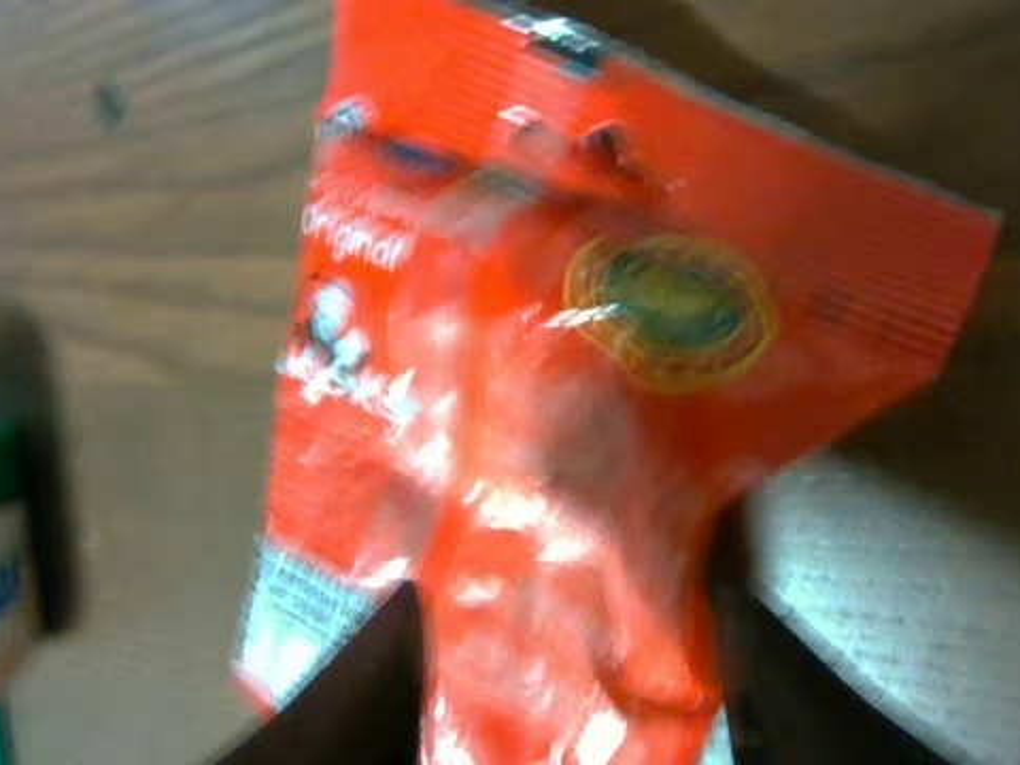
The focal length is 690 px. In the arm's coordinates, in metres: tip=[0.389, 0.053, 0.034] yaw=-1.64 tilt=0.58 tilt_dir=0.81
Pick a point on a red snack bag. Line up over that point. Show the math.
Red snack bag: pixel (608, 319)
Spot straight below the gripper: (573, 613)
Offset right in the picture ≈ 0.005 m
Offset up in the picture ≈ 0.043 m
Picture right, in the arm's axes = (cos(yaw), sin(yaw)) = (cos(-1.64), sin(-1.64)) = (-0.069, -0.998)
Picture up, in the arm's axes = (-sin(yaw), cos(yaw)) = (0.998, -0.069)
Move = offset right · picture right + offset up · picture up = 0.005 · (-0.069, -0.998) + 0.043 · (0.998, -0.069) = (0.043, -0.008) m
Goal = tip + move = (0.389, 0.053) + (0.043, -0.008) = (0.432, 0.045) m
Length of the move = √(0.043² + (-0.008)²) = 0.044 m
Lined up before moving (within 0.02 m)? 0.044 ≥ 0.02, so no
